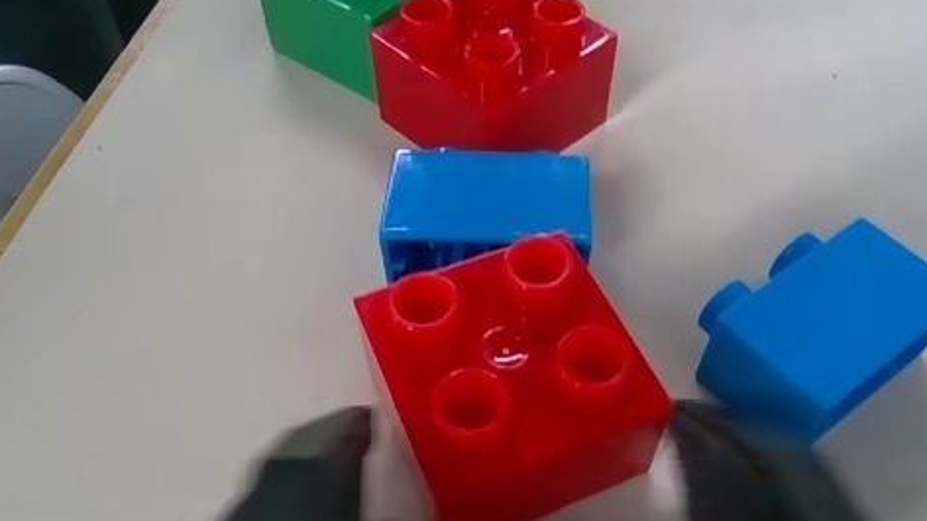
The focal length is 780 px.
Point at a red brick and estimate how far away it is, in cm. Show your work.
Pixel: (511, 382)
Opposite edges: (476, 256), (566, 504)
Apparent size = √((566 − 476)² + (504 − 256)²) = 264 px
Actual size ≈ 3.4 cm
Depth = focal length × actual size ÷ apparent size = 780 × 3.4 ÷ 264 = 10.0 cm
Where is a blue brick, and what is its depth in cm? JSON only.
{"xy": [831, 325], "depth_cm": 10.2}
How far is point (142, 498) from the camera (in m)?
0.11
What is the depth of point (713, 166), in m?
0.14
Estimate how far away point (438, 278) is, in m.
0.10
